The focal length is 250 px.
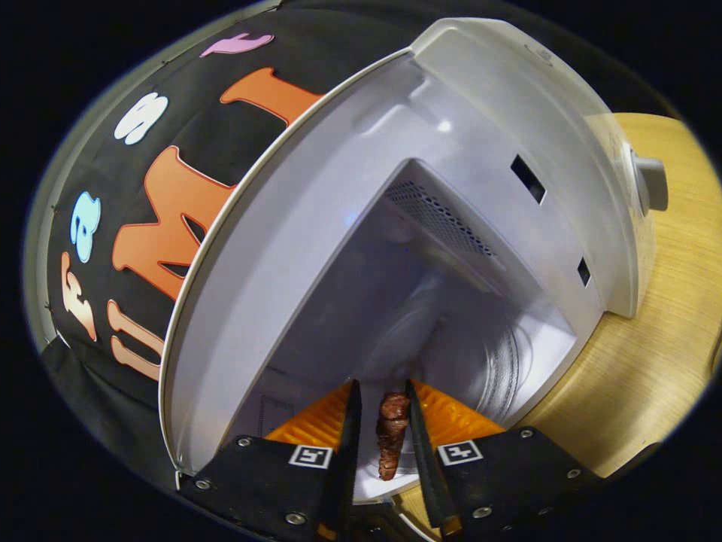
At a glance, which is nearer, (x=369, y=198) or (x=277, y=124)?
(x=369, y=198)

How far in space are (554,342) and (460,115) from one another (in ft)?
0.59

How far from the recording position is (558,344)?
0.13 m

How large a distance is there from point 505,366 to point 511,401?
36mm

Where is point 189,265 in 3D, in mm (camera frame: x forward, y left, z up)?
(463, 408, 18)

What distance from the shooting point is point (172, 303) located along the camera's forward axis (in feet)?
1.54

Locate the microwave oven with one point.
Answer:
(495, 226)

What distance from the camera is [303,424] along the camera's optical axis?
76 mm

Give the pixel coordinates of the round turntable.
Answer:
(486,361)

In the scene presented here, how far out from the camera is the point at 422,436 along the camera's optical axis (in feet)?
0.23

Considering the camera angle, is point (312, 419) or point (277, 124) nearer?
point (312, 419)

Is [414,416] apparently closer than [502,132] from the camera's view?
No

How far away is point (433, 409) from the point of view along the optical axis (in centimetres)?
8.9

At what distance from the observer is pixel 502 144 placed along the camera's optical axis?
0.06 meters

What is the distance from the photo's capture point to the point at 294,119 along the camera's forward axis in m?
0.45

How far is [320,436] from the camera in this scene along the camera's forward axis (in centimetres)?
6.8

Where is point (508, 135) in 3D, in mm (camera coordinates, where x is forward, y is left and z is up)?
(60, -51, 55)

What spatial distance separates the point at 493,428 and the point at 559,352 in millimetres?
114

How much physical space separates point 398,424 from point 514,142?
0.15 m
